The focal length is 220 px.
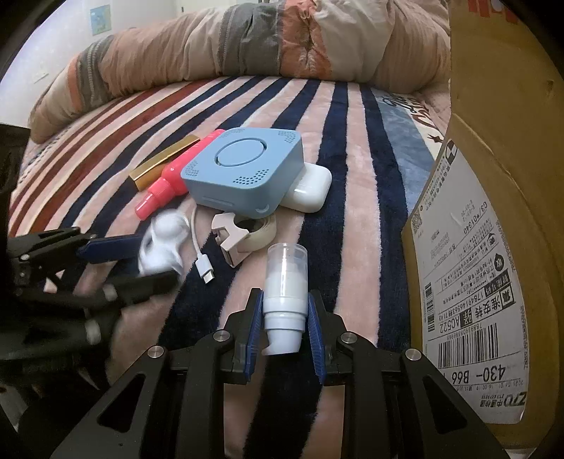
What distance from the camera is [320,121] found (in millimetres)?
269

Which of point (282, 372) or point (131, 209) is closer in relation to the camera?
point (282, 372)

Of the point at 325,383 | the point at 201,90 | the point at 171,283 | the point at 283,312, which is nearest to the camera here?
the point at 325,383

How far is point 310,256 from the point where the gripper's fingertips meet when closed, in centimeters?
3.7

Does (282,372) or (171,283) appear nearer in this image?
(282,372)

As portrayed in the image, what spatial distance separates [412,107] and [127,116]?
63.6 cm

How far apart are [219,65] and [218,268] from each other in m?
0.545

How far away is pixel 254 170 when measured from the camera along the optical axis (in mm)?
138

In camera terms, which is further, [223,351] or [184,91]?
[184,91]

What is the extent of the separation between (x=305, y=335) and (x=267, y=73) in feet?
1.898

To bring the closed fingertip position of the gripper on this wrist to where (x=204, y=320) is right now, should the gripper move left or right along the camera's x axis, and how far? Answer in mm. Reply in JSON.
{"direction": "left", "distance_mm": 47}

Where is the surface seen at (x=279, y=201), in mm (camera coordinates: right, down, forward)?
(-2, -28, 150)

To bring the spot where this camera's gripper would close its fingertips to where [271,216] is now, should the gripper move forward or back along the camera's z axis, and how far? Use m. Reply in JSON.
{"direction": "forward", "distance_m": 0.024}

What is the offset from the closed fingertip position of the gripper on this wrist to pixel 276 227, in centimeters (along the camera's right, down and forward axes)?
(-0.5, -4.6, 3.0)

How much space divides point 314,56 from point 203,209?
0.473 metres

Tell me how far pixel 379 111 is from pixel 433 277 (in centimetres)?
35.8

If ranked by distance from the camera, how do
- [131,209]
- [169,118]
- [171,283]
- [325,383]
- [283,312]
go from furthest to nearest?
[169,118] > [131,209] > [171,283] > [283,312] > [325,383]

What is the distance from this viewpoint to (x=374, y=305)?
0.415 feet

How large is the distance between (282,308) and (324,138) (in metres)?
0.216

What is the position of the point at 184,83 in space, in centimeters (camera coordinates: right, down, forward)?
(-26.8, -43.2, 43.7)

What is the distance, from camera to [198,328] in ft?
0.374

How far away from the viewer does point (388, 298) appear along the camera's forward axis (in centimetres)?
12.9

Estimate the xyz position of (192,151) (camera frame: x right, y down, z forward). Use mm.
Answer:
(-82, -83, 177)

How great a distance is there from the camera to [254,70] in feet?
1.385

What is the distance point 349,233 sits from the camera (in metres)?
0.159

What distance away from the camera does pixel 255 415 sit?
8.7 centimetres

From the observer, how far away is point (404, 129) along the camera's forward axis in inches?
11.01
